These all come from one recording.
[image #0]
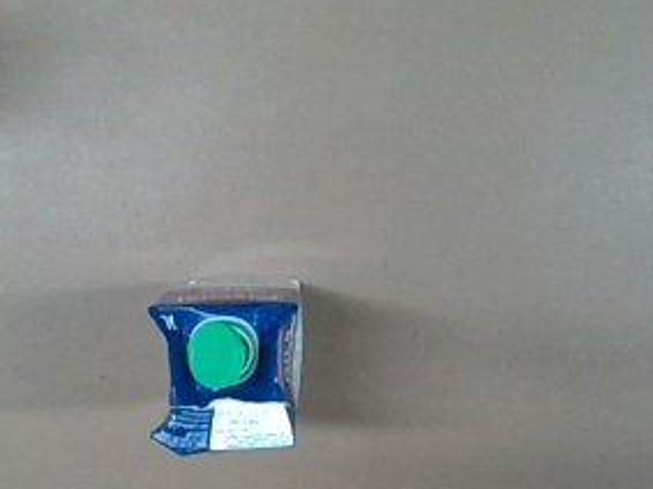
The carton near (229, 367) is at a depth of 39.9 centimetres.
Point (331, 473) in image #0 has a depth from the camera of 61.2 centimetres.
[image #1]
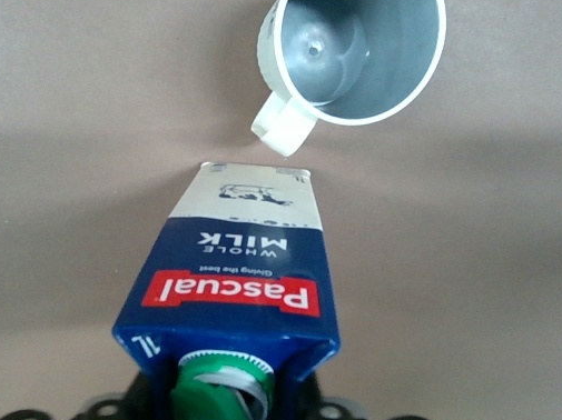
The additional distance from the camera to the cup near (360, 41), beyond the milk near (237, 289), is 15.5 centimetres.
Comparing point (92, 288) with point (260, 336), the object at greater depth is point (92, 288).
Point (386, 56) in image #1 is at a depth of 26.3 centimetres.
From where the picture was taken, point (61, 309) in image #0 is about 60.2 centimetres away.
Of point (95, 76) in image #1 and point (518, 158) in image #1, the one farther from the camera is point (518, 158) in image #1.
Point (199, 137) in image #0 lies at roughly 60.5 centimetres from the camera.
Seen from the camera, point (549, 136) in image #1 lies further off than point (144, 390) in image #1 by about 21.4 centimetres.
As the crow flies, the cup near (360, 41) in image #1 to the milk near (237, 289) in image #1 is 21.6 centimetres.
